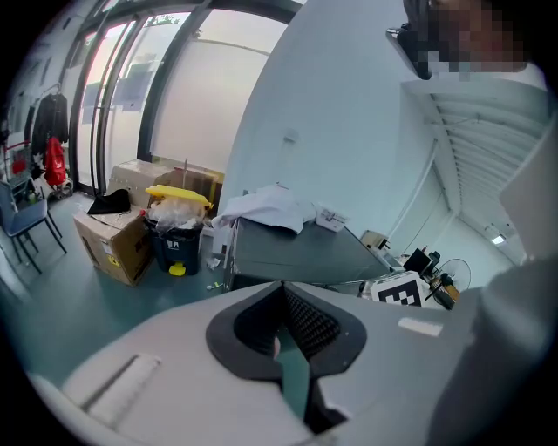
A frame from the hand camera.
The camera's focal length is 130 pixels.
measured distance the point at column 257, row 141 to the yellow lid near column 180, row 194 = 0.58m
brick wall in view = 0
